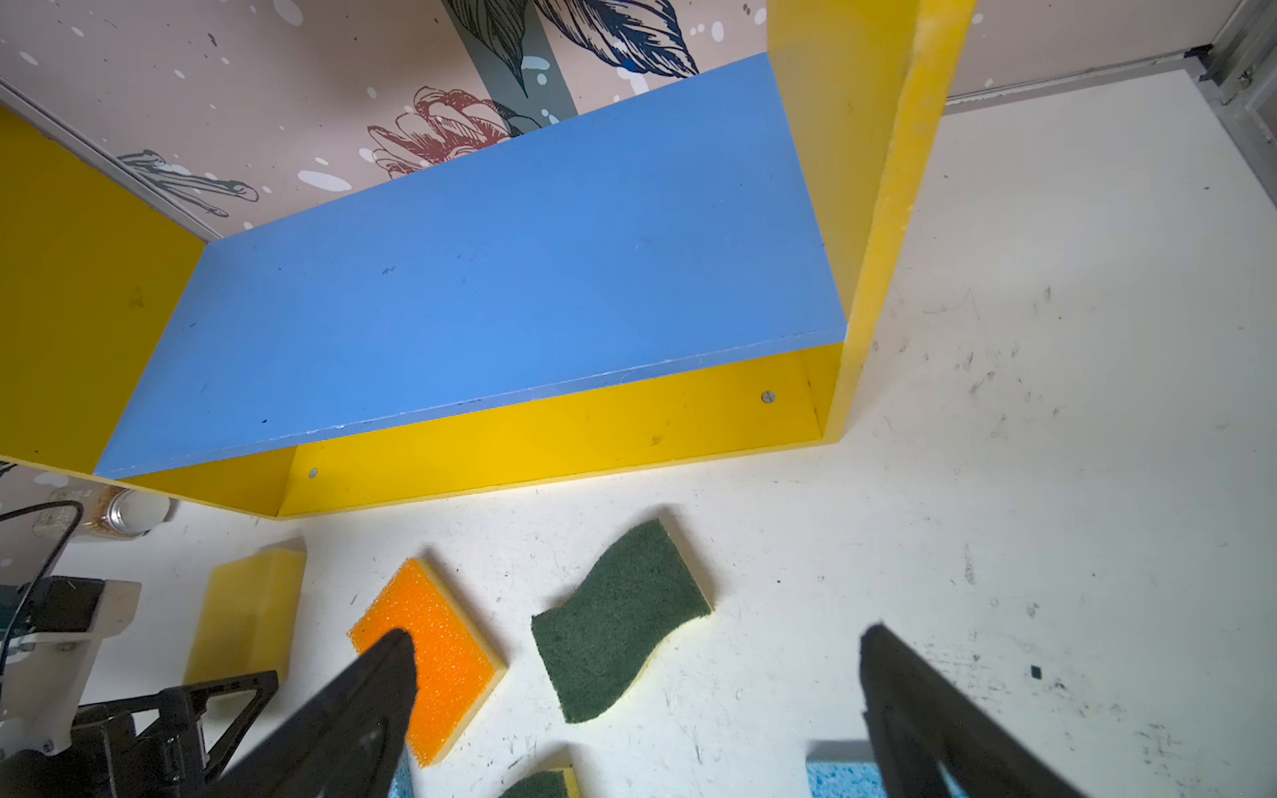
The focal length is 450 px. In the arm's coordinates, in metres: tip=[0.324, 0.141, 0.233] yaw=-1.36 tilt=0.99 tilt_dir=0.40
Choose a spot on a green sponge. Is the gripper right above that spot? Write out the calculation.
Green sponge: at (636, 596)
Where the gripper would land: (727, 650)
Gap right in the image ≈ -0.054 m
Gap up in the image ≈ 0.029 m
Image right, in the arm's axes = (cos(yaw), sin(yaw)) = (cos(-1.36), sin(-1.36)) = (0.209, -0.978)
Image up, in the arm's axes = (-sin(yaw), cos(yaw)) = (0.978, 0.209)
Move = gap right · image right + gap up · image up = -0.054 · (0.209, -0.978) + 0.029 · (0.978, 0.209) = (0.017, 0.059) m
New position = tip + move = (0.324, 0.141) + (0.017, 0.059) = (0.341, 0.200) m
Length of the move = √(0.017² + 0.059²) = 0.061 m
Lined up (within 0.02 m)? 0.061 ≥ 0.02, so no
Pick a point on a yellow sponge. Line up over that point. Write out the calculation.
Yellow sponge: at (459, 663)
Where the gripper would land: (727, 650)
Gap right in the image ≈ -0.183 m
Gap up in the image ≈ -0.007 m
Image right, in the arm's axes = (cos(yaw), sin(yaw)) = (cos(-1.36), sin(-1.36)) = (0.209, -0.978)
Image up, in the arm's axes = (-sin(yaw), cos(yaw)) = (0.978, 0.209)
Move = gap right · image right + gap up · image up = -0.183 · (0.209, -0.978) + (-0.007) · (0.978, 0.209) = (-0.045, 0.178) m
New position = tip + move = (0.324, 0.141) + (-0.045, 0.178) = (0.279, 0.319) m
Length of the move = √((-0.045)² + 0.178²) = 0.184 m
Lined up before the move (within 0.02 m)? 0.184 ≥ 0.02, so no
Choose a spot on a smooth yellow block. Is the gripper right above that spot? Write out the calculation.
Smooth yellow block: at (241, 644)
Where the gripper would land: (727, 650)
Gap right in the image ≈ -0.380 m
Gap up in the image ≈ 0.006 m
Image right, in the arm's axes = (cos(yaw), sin(yaw)) = (cos(-1.36), sin(-1.36)) = (0.209, -0.978)
Image up, in the arm's axes = (-sin(yaw), cos(yaw)) = (0.978, 0.209)
Move = gap right · image right + gap up · image up = -0.380 · (0.209, -0.978) + 0.006 · (0.978, 0.209) = (-0.074, 0.373) m
New position = tip + move = (0.324, 0.141) + (-0.074, 0.373) = (0.250, 0.514) m
Length of the move = √((-0.074)² + 0.373²) = 0.380 m
Lined up (within 0.02 m)? 0.380 ≥ 0.02, so no
